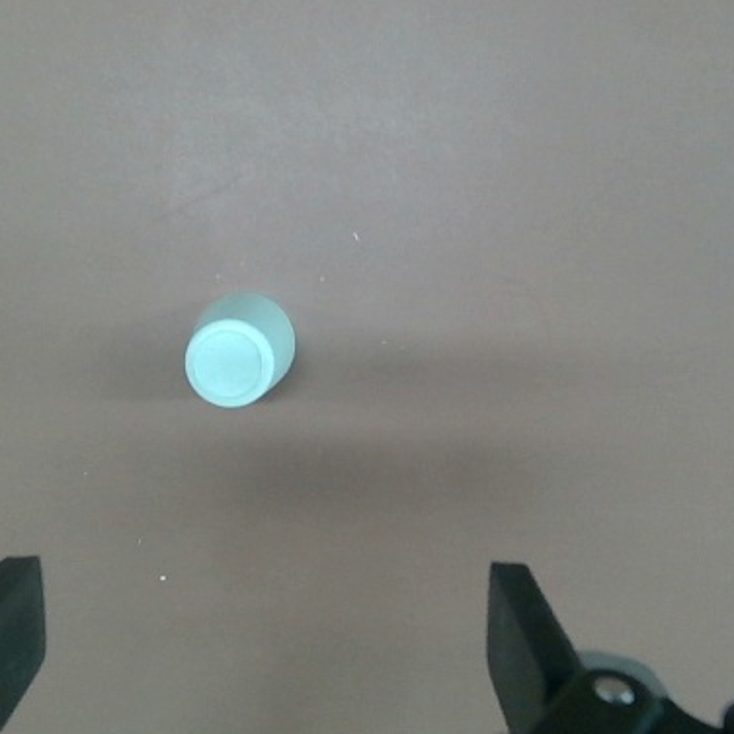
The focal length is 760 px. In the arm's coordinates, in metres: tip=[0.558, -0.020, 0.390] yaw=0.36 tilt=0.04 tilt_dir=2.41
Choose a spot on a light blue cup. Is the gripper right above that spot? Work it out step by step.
Light blue cup: at (243, 350)
Going straight down, the gripper lands at: (313, 343)
Error right in the picture ≈ -0.042 m
Error up in the picture ≈ 0.007 m
Picture right, in the arm's axes = (cos(yaw), sin(yaw)) = (cos(0.36), sin(0.36)) = (0.936, 0.352)
Picture up, in the arm's axes = (-sin(yaw), cos(yaw)) = (-0.352, 0.936)
Move = error right × picture right + error up × picture up = -0.042 × (0.936, 0.352) + 0.007 × (-0.352, 0.936) = (-0.042, -0.008) m
Goal = tip + move = (0.558, -0.020) + (-0.042, -0.008) = (0.516, -0.028) m
Distance to move = √((-0.042)² + (-0.008)²) = 0.043 m
Lined up (within 0.02 m)? 0.043 ≥ 0.02, so no
